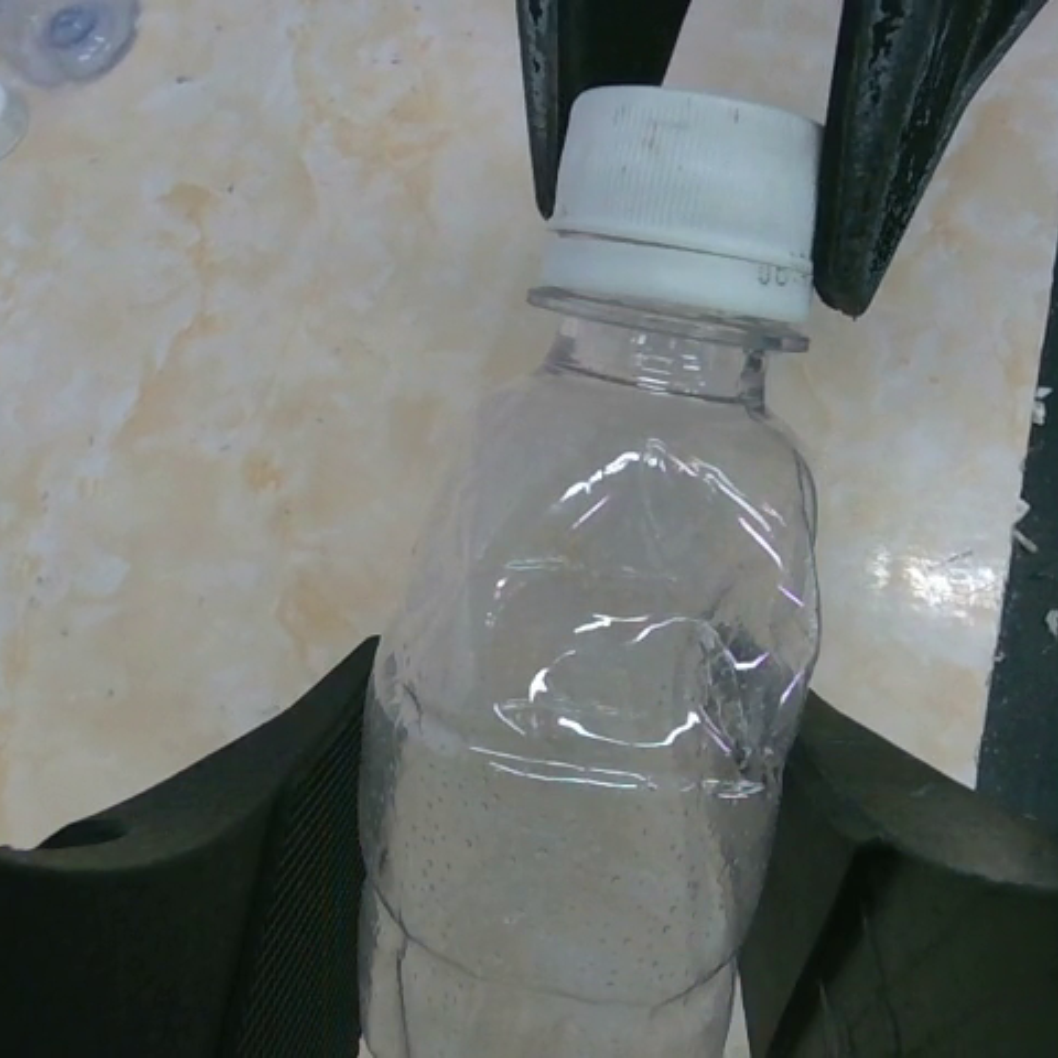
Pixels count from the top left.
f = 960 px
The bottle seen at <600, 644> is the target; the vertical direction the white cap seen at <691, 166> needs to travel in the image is down.
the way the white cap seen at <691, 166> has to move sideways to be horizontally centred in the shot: left.
